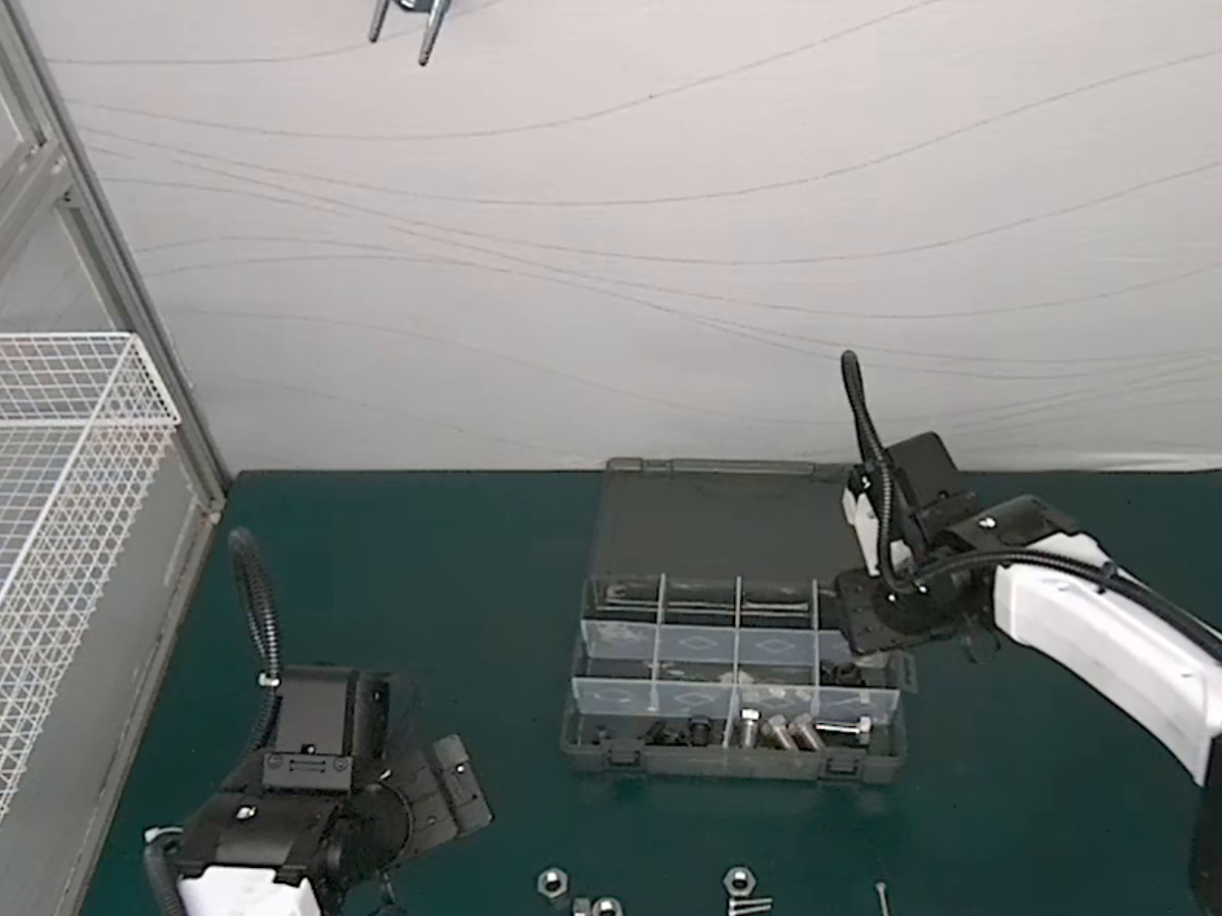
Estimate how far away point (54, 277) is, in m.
1.002
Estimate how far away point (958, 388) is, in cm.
120.2
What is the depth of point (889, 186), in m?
1.003
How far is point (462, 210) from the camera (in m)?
1.032
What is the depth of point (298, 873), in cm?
54.6
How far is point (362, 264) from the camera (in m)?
1.069
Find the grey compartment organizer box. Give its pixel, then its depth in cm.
(697, 649), 106.1 cm
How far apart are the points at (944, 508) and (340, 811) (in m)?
0.424
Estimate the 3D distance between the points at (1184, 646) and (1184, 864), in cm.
11.3
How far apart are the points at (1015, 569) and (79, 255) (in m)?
0.883
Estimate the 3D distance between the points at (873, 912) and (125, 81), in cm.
92.4
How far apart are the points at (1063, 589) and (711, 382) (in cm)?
60.8
